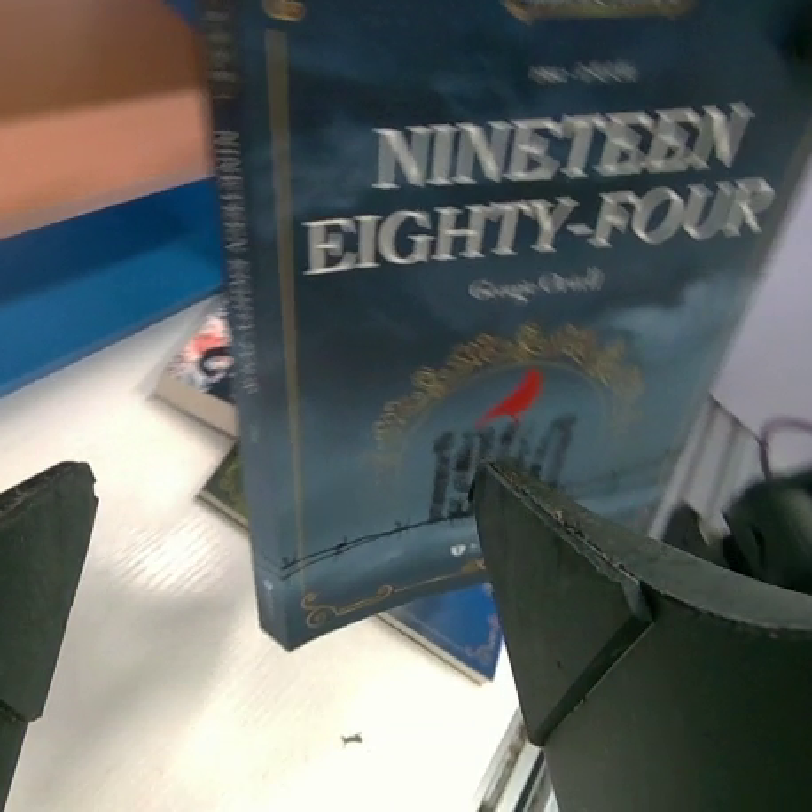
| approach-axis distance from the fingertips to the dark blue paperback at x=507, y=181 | 56 millimetres |
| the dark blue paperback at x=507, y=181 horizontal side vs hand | right |
